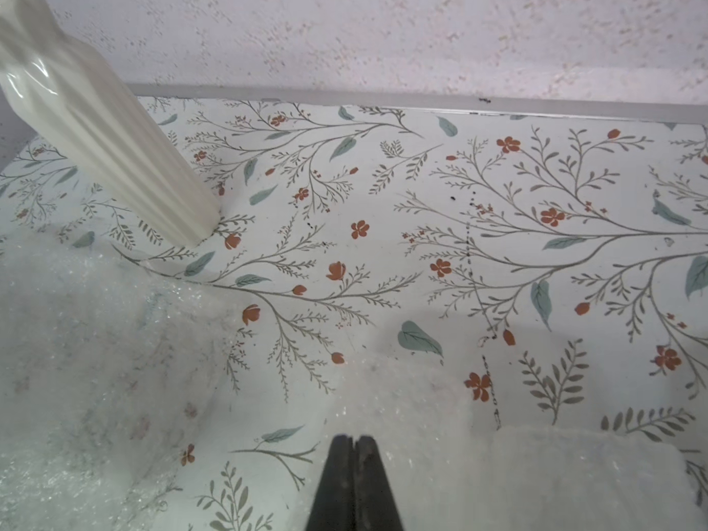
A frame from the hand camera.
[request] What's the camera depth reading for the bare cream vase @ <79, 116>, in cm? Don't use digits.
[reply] twenty-one centimetres
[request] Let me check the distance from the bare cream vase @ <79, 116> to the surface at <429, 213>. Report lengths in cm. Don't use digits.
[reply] twenty-five centimetres
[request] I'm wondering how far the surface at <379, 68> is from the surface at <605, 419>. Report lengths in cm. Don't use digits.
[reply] thirty-six centimetres
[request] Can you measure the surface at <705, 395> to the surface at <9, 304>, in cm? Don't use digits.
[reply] fifty-five centimetres
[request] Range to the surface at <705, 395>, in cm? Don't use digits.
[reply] nineteen centimetres
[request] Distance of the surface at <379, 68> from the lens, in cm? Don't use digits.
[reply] thirty-eight centimetres
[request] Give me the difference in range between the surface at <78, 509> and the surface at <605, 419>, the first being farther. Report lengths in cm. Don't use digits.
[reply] four centimetres
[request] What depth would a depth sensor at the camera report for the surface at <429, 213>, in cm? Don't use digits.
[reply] twenty-eight centimetres
